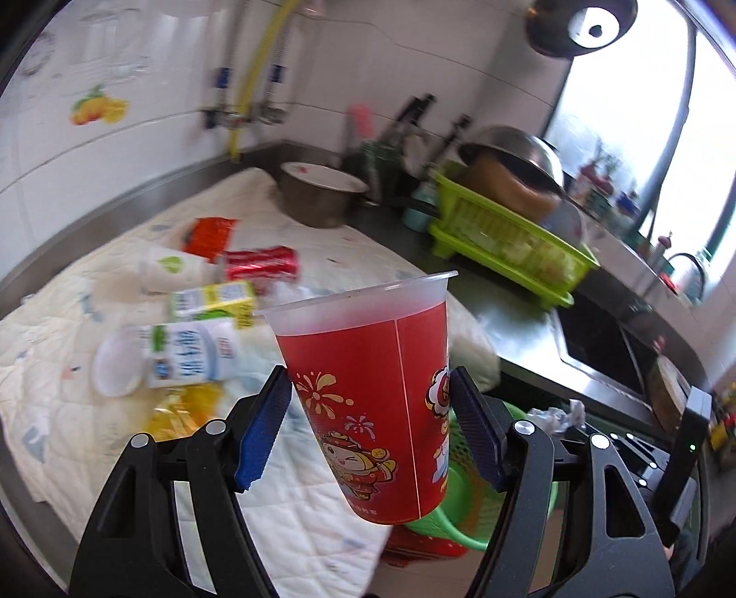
viewer distance to the surface at <552, 365>: 468 millimeters.
viewer distance to the surface at <557, 443>: 65 millimeters.
viewer distance to the surface at <436, 324>: 98 millimeters.
viewer distance to the surface at <145, 362>: 211 millimeters.
viewer distance to the surface at <389, 186>: 726 millimeters.
viewer distance to the surface at <370, 270>: 502 millimeters.
